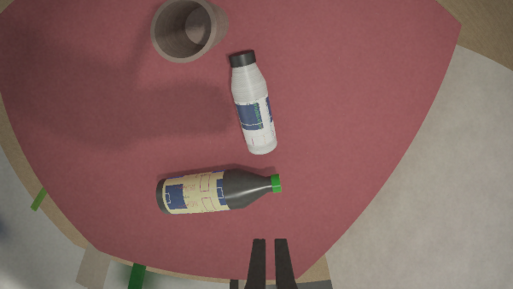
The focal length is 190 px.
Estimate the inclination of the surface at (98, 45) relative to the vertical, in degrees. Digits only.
90
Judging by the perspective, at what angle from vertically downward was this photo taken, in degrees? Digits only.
36
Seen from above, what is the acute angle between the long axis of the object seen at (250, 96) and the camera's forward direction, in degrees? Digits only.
12
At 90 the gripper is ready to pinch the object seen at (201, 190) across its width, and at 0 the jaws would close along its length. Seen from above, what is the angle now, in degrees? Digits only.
8
